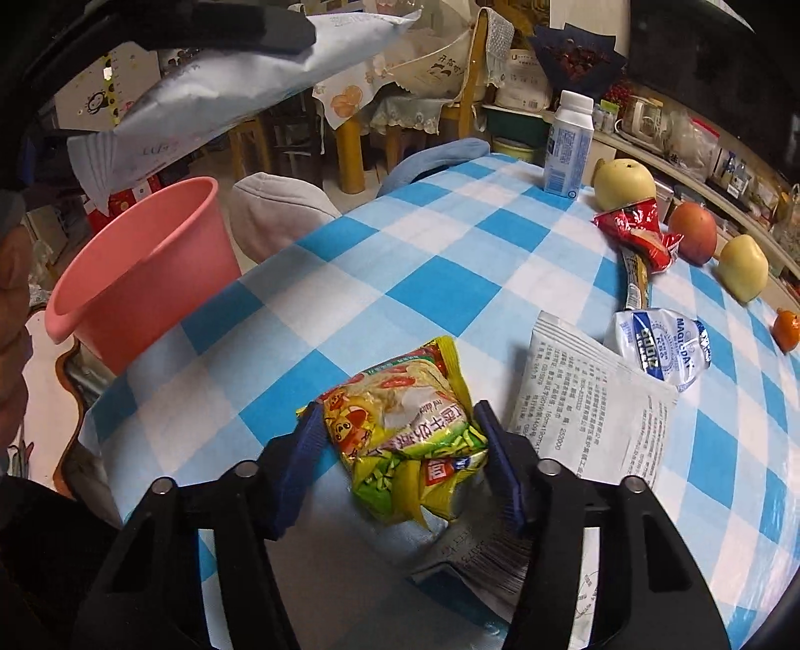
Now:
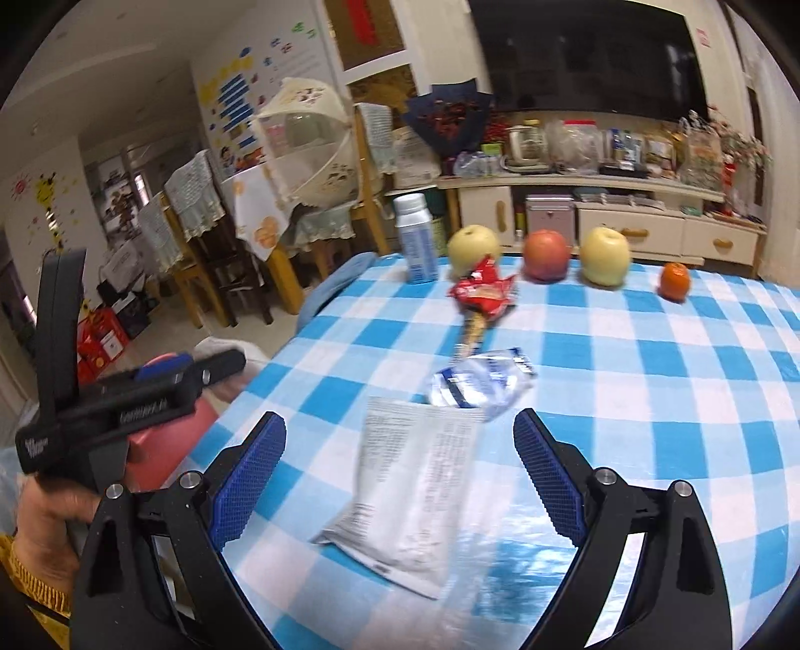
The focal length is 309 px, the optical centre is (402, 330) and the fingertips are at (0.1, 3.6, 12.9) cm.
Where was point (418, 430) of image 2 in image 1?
[615, 392]
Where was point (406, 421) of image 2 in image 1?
[597, 372]
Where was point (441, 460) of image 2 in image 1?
[645, 453]
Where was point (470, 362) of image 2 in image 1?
[662, 316]
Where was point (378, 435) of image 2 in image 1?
[562, 382]
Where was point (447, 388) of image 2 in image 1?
[637, 339]
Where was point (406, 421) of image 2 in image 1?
[597, 371]
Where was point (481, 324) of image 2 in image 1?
[644, 271]
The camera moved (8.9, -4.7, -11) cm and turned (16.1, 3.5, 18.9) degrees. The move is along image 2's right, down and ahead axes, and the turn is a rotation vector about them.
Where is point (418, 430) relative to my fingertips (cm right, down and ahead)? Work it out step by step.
Same point in image 1: (615, 392)
Lens distortion: too large to triangulate
Depth by eye ≈ 22.1 cm
Right of the camera ≈ 1.2 cm
Down from the camera ≈ 7.4 cm
Offset = (right, down, depth) − fingertips = (1.2, 7.4, 22.1) − (0.1, 3.6, 12.9) = (1.1, 3.8, 9.2) cm
Would the fingertips close on that exact spot? no
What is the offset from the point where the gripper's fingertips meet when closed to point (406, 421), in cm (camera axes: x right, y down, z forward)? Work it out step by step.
Same point in image 1: (597, 372)
Lens distortion: too large to triangulate
Depth by eye ≈ 23.0 cm
Right of the camera ≈ 0.3 cm
Down from the camera ≈ 7.0 cm
Offset = (right, down, depth) − fingertips = (0.3, 7.0, 23.0) − (0.1, 3.6, 12.9) = (0.2, 3.4, 10.1) cm
Would the fingertips close on that exact spot? no
